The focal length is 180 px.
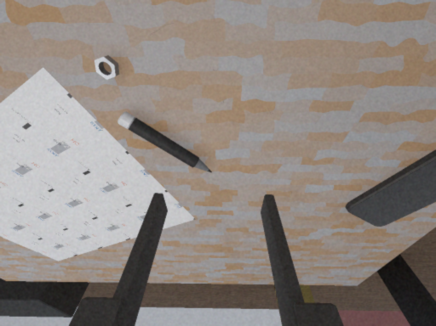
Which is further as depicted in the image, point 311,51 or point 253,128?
point 253,128

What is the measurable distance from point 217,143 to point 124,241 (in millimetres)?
237

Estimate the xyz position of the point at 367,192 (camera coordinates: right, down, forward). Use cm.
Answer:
(17.0, 3.3, 20.6)

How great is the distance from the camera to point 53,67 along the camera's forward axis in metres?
0.132

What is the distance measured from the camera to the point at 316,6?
0.360 feet

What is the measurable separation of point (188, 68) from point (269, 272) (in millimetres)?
381

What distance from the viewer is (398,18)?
113 millimetres

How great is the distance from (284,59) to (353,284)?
49.3 centimetres

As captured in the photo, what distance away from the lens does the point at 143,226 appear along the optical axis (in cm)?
10.1

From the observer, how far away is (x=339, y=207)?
0.229 meters

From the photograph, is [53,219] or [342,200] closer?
[342,200]

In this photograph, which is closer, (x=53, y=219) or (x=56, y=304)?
(x=53, y=219)

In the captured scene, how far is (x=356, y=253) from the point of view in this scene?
0.995 ft

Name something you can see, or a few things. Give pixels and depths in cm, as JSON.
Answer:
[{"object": "phone", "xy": [398, 193], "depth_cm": 20.0}, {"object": "nut", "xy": [103, 70], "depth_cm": 13.0}, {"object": "marker", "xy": [161, 141], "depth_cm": 15.8}]

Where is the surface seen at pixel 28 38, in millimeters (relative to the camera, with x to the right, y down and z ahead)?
(-126, -83, 121)

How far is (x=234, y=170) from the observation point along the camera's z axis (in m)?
0.193

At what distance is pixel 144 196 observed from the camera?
220 mm

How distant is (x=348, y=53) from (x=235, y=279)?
0.415 metres
